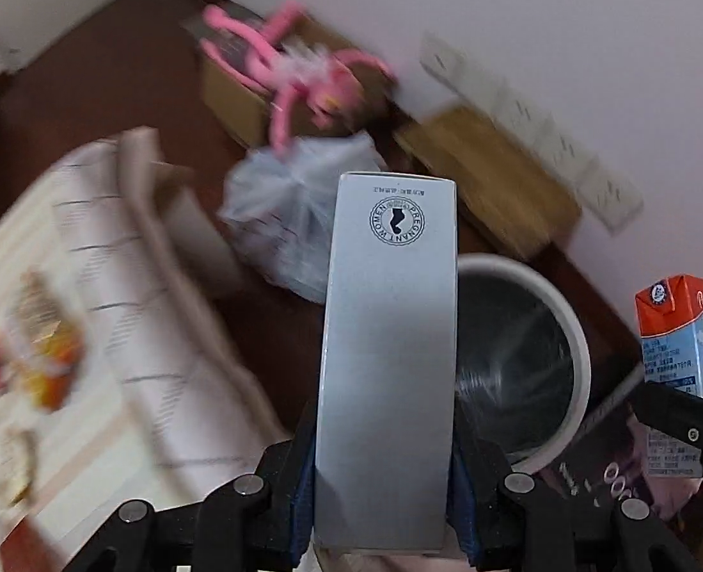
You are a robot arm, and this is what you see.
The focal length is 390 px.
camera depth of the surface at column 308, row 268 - 0.66 metres
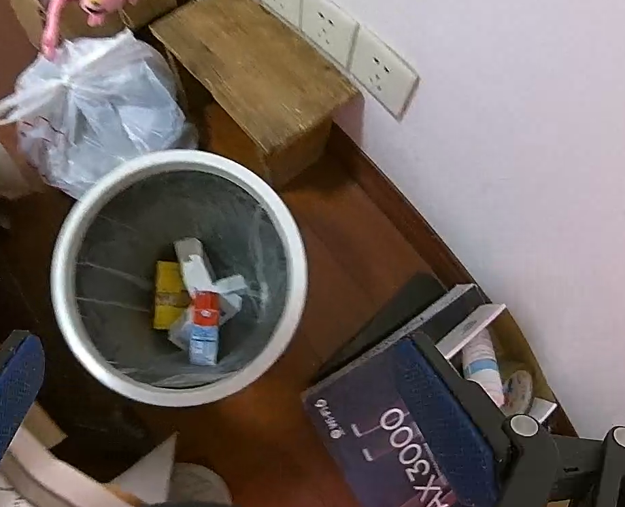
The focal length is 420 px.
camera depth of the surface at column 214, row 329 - 0.51 metres
